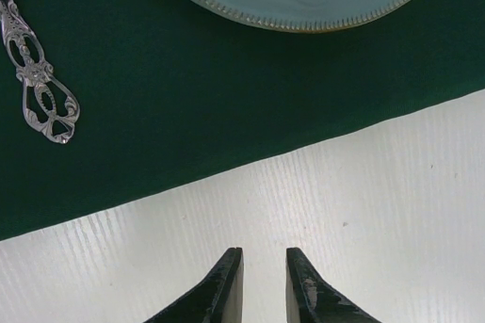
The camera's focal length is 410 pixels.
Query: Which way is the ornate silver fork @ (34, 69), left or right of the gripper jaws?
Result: Compared with the jaws, the ornate silver fork @ (34, 69) is off to the left.
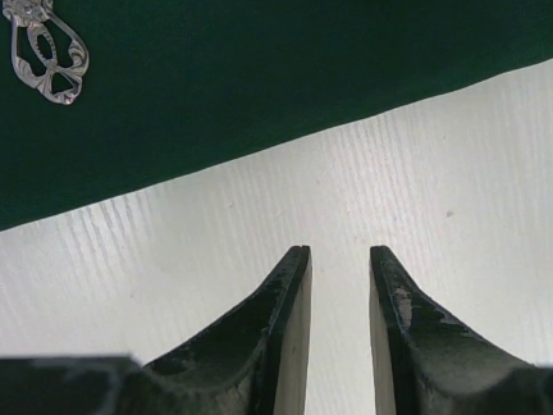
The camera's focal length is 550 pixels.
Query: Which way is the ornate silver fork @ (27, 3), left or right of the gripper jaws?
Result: Compared with the jaws, the ornate silver fork @ (27, 3) is off to the left.
